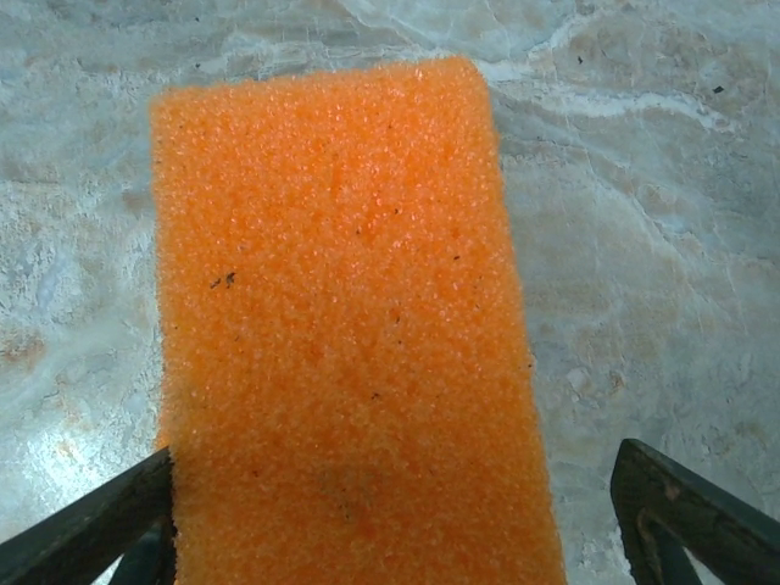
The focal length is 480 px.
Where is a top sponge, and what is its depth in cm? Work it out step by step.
Pixel: (340, 305)
Edge pixels: (165, 363), (522, 318)
Apparent size = sqrt((522 - 165)^2 + (363 - 318)^2) = 360 px
Physical size ≈ 6.5 cm
Distance from the camera = focal length * physical size / apparent size = 480 * 6.5 / 360 = 8.7 cm
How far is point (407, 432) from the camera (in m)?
0.083
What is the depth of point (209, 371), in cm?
8.6
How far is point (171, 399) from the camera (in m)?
0.086
